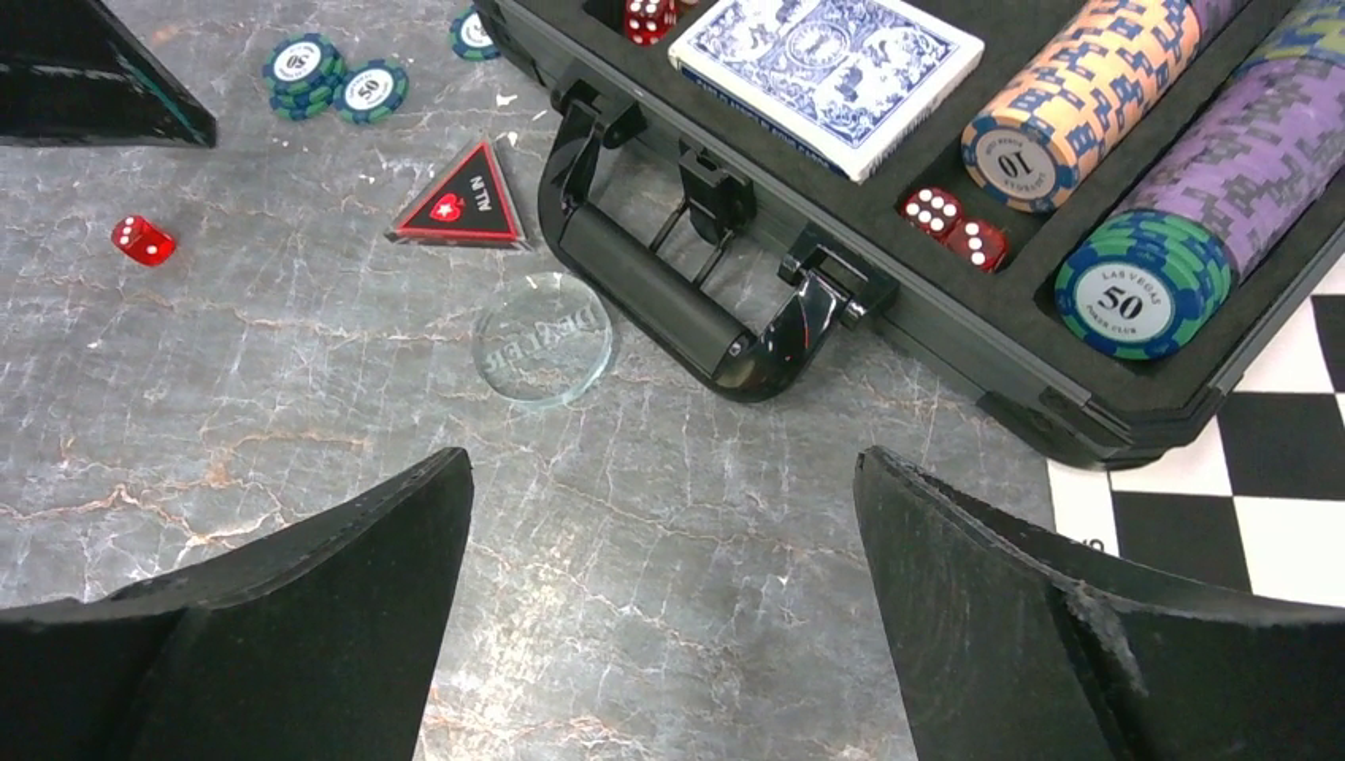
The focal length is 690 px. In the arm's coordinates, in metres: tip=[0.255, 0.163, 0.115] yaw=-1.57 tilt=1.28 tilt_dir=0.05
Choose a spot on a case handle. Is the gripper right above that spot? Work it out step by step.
Case handle: pixel (749, 365)
Spot straight below the gripper: (710, 540)
Offset right in the picture ≈ 0.018 m
Offset up in the picture ≈ 0.056 m
Picture right, in the arm's axes = (cos(yaw), sin(yaw)) = (cos(-1.57), sin(-1.57)) = (0.001, -1.000)
Picture up, in the arm's axes = (-sin(yaw), cos(yaw)) = (1.000, 0.001)
Move = offset right × picture right + offset up × picture up = 0.018 × (0.001, -1.000) + 0.056 × (1.000, 0.001) = (0.056, -0.018) m
Target = tip + move = (0.255, 0.163) + (0.056, -0.018) = (0.311, 0.145) m
Distance to move = √(0.056² + (-0.018)²) = 0.059 m
Lined up (within 0.02 m)? 0.059 ≥ 0.02, so no
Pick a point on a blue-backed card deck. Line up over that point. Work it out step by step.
Blue-backed card deck: pixel (838, 70)
Spot straight below the gripper: (710, 540)
Offset right in the picture ≈ 0.054 m
Offset up in the picture ≈ 0.148 m
Picture right, in the arm's axes = (cos(yaw), sin(yaw)) = (cos(-1.57), sin(-1.57)) = (0.001, -1.000)
Picture up, in the arm's axes = (-sin(yaw), cos(yaw)) = (1.000, 0.001)
Move = offset right × picture right + offset up × picture up = 0.054 × (0.001, -1.000) + 0.148 × (1.000, 0.001) = (0.148, -0.054) m
Target = tip + move = (0.255, 0.163) + (0.148, -0.054) = (0.403, 0.109) m
Distance to move = √(0.148² + (-0.054)²) = 0.158 m
Lined up before the move (within 0.02 m)? 0.158 ≥ 0.02, so no
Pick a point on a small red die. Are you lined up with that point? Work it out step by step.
Small red die: pixel (973, 241)
Spot straight below the gripper: (710, 540)
Offset right in the picture ≈ 0.091 m
Offset up in the picture ≈ 0.083 m
Picture right, in the arm's axes = (cos(yaw), sin(yaw)) = (cos(-1.57), sin(-1.57)) = (0.001, -1.000)
Picture up, in the arm's axes = (-sin(yaw), cos(yaw)) = (1.000, 0.001)
Move = offset right × picture right + offset up × picture up = 0.091 × (0.001, -1.000) + 0.083 × (1.000, 0.001) = (0.083, -0.091) m
Target = tip + move = (0.255, 0.163) + (0.083, -0.091) = (0.338, 0.072) m
Distance to move = √(0.083² + (-0.091)²) = 0.123 m
Lined up (within 0.02 m)? 0.123 ≥ 0.02, so no
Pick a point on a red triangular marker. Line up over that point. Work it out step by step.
Red triangular marker: pixel (460, 214)
Spot straight below the gripper: (710, 540)
Offset right in the picture ≈ -0.108 m
Offset up in the picture ≈ 0.145 m
Picture right, in the arm's axes = (cos(yaw), sin(yaw)) = (cos(-1.57), sin(-1.57)) = (0.001, -1.000)
Picture up, in the arm's axes = (-sin(yaw), cos(yaw)) = (1.000, 0.001)
Move = offset right × picture right + offset up × picture up = -0.108 × (0.001, -1.000) + 0.145 × (1.000, 0.001) = (0.145, 0.108) m
Target = tip + move = (0.255, 0.163) + (0.145, 0.108) = (0.400, 0.271) m
Distance to move = √(0.145² + 0.108²) = 0.181 m
Lined up before the move (within 0.02 m)? 0.181 ≥ 0.02, so no
